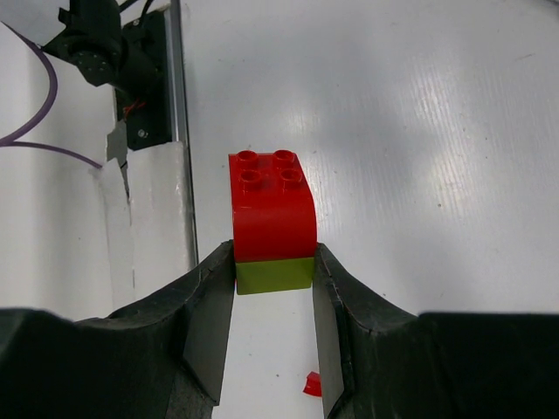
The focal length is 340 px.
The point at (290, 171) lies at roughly 0.14 m from the camera.
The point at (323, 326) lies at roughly 0.10 m from the camera.
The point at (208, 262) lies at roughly 0.12 m from the camera.
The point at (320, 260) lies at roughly 0.12 m from the camera.
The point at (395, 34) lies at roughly 0.37 m from the camera.
